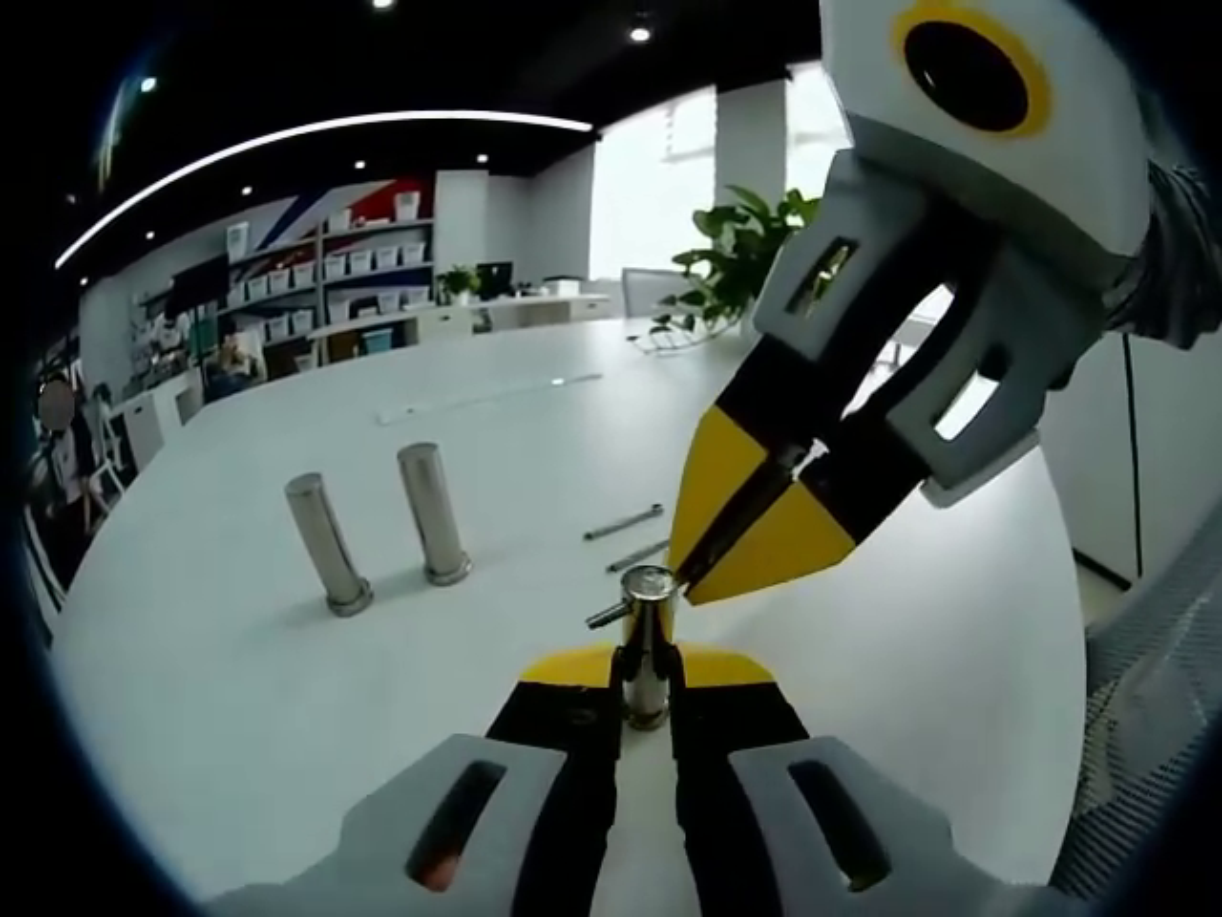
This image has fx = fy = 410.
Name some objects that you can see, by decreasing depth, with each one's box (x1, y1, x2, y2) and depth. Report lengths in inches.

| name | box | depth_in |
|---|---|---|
| white storage bin | [378, 292, 399, 315] | 146.0 |
| white storage bin | [403, 243, 426, 266] | 144.0 |
| white storage bin | [395, 191, 420, 222] | 133.6 |
| white storage bin | [349, 250, 372, 275] | 129.6 |
| white storage bin | [325, 254, 348, 281] | 123.7 |
| green potted plant | [439, 266, 479, 306] | 104.6 |
| green potted plant | [653, 185, 819, 332] | 27.5 |

